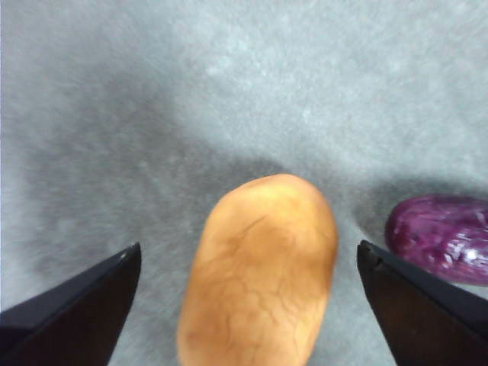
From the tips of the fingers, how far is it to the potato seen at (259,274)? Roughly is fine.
1 cm.

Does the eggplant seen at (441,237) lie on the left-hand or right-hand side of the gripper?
Right.

